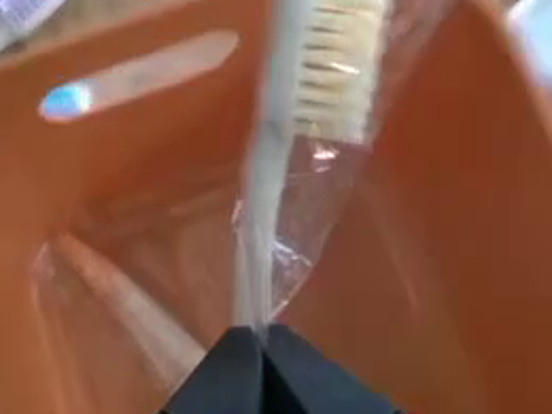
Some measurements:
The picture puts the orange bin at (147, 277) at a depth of 197 mm.
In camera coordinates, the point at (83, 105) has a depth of 158 mm.
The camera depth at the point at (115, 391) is 190 mm.
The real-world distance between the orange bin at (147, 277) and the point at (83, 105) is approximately 60 mm.
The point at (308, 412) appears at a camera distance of 74 mm.
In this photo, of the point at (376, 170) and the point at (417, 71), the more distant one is the point at (376, 170).
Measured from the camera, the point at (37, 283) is 194 mm away.
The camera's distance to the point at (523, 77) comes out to 135 mm.
